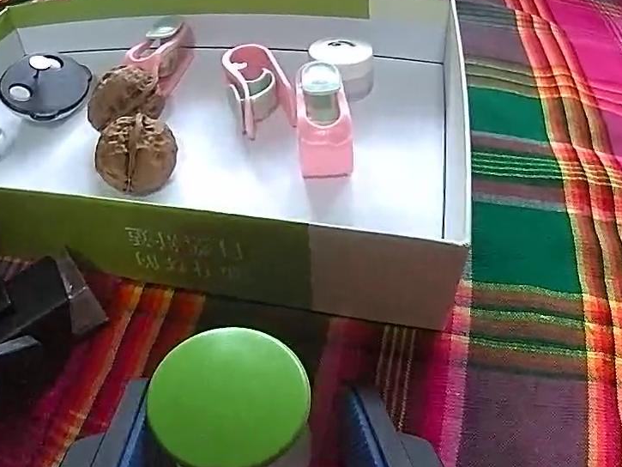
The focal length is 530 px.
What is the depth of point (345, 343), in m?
0.140
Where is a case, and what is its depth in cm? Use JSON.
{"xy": [48, 291], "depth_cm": 14.0}
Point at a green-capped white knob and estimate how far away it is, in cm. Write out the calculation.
Location: (228, 403)
Opposite edges: (146, 419), (309, 419)
Apparent size = 309 - 146 = 163 px
Real size ≈ 3.3 cm
Distance = focal length × real size / apparent size = 530 × 3.3 / 163 = 10.7 cm
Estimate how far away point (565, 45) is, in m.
0.232
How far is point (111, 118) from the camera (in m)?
0.194
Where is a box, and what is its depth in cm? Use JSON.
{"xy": [78, 218], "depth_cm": 14.4}
